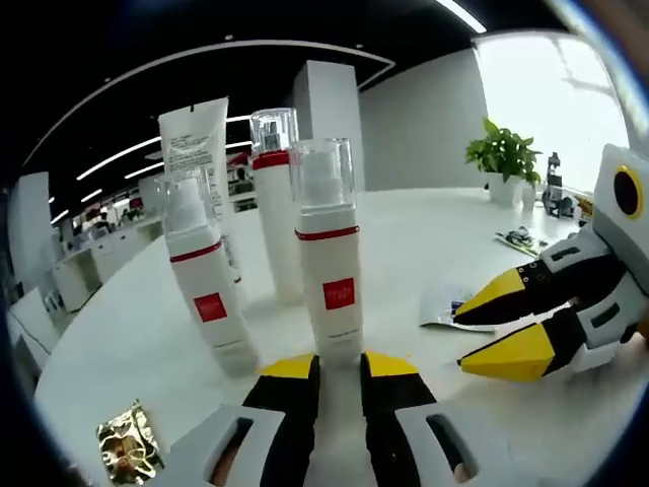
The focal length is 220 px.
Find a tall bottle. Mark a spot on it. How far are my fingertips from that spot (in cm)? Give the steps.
Where the fingertips would meet: pixel (330, 339), depth ≈ 12.4 cm
Tall bottle: pixel (320, 162), depth ≈ 8.6 cm
Ahead = object depth - fingertip depth = 8.6 - 12.4 = -3.8 cm
Right of the fingertips ≈ -0.3 cm
Down from the fingertips ≈ -9.1 cm
Distance = sqrt(ahead^2 + right^2 + down^2) = sqrt((-3.8)^2 + (-0.3)^2 + (-9.1)^2) = 9.9 cm
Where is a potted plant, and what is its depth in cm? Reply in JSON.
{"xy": [501, 154], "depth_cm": 61.9}
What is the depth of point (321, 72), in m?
2.053
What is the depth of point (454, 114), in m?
1.834
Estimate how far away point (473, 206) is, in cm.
59.5
